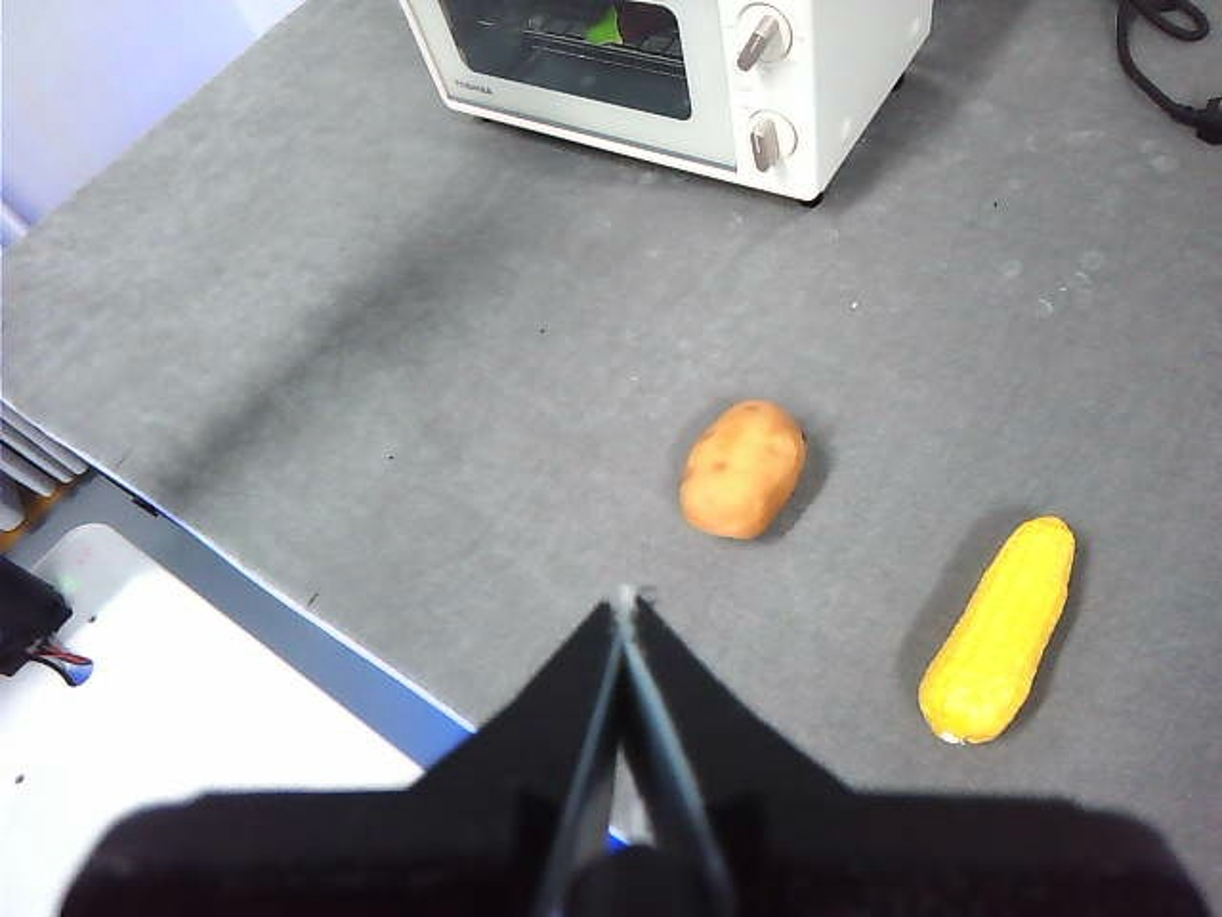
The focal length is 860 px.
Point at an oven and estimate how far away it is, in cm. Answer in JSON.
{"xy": [841, 58], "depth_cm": 56.6}
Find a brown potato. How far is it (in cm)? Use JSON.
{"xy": [743, 469], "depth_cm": 48.0}
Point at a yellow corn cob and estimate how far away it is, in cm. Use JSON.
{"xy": [997, 627], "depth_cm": 41.9}
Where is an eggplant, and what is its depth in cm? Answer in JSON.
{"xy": [606, 29], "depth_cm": 60.0}
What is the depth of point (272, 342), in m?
0.685
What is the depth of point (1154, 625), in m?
0.445
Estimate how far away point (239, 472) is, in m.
0.620
